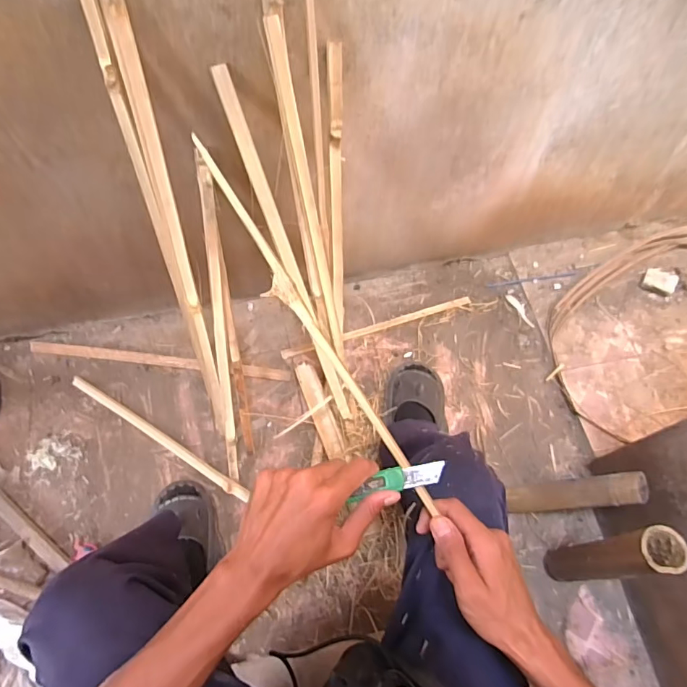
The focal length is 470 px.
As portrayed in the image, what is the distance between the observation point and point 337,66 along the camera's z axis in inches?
28.97

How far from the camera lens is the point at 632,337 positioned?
113.8 centimetres

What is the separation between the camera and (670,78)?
0.92 metres

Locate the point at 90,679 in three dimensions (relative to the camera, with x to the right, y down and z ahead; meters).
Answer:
(-0.218, 0.290, 0.366)

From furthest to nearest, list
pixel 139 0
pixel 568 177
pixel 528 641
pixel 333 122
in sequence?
pixel 568 177 > pixel 333 122 > pixel 139 0 > pixel 528 641

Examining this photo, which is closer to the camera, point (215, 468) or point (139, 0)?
point (139, 0)

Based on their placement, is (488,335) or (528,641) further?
(488,335)

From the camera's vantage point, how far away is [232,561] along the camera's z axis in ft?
1.23

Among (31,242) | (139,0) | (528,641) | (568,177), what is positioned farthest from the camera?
(568,177)

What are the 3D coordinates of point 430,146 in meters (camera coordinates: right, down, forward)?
(0.159, -0.352, 0.920)

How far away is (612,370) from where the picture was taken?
1.09 meters

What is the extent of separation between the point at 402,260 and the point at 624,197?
54.1 centimetres

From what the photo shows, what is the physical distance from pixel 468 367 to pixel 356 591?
56.1 cm

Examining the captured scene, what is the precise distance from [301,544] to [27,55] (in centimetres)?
70.4

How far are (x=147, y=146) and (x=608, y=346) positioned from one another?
104.0cm

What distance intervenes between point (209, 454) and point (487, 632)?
73.9cm

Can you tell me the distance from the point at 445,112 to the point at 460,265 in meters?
0.45

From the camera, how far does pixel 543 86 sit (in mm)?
867

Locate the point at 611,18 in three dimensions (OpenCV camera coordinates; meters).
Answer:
(0.408, -0.486, 0.794)

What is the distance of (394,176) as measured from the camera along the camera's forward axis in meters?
0.96

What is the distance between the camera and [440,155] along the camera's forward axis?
3.091ft

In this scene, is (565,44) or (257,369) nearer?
(565,44)

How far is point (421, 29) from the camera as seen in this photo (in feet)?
2.43
